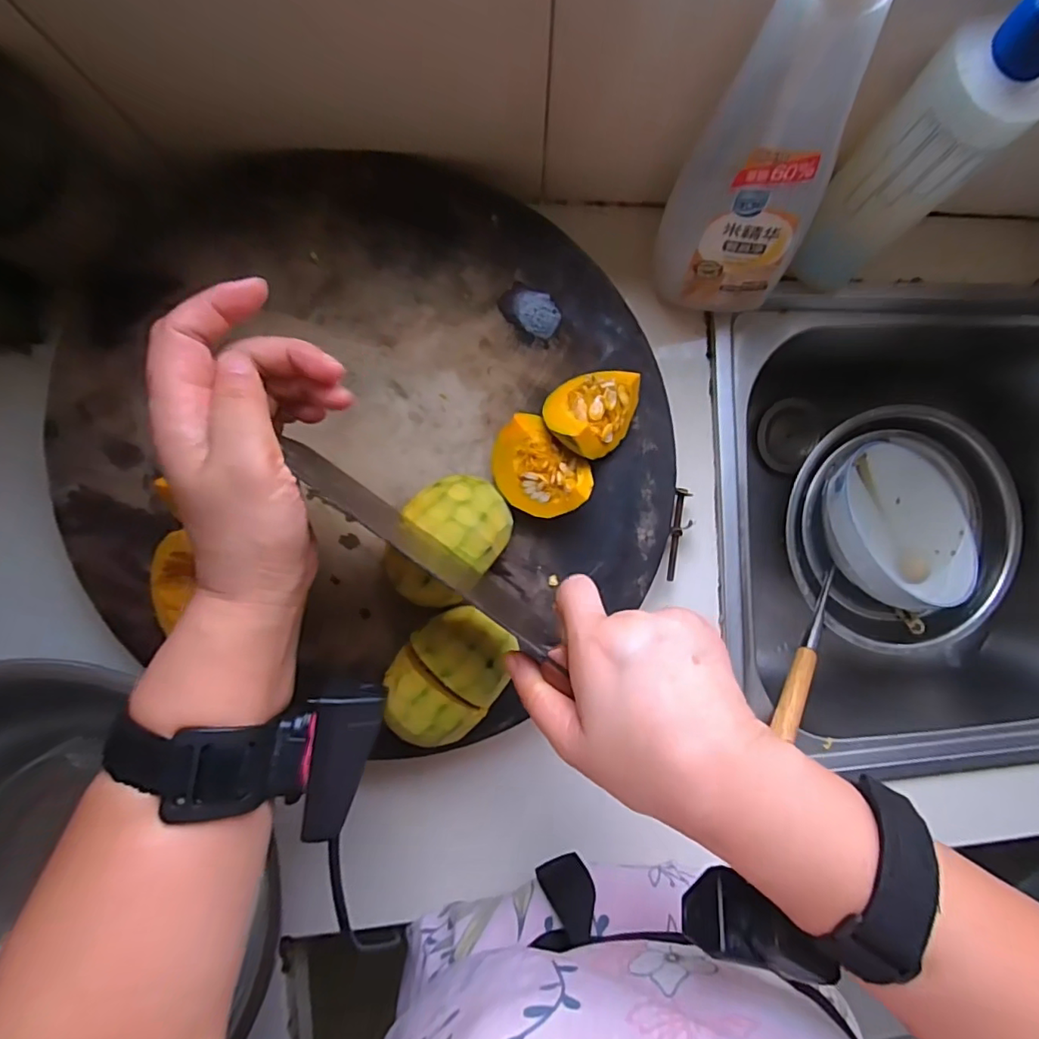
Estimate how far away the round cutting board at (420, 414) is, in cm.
36.4
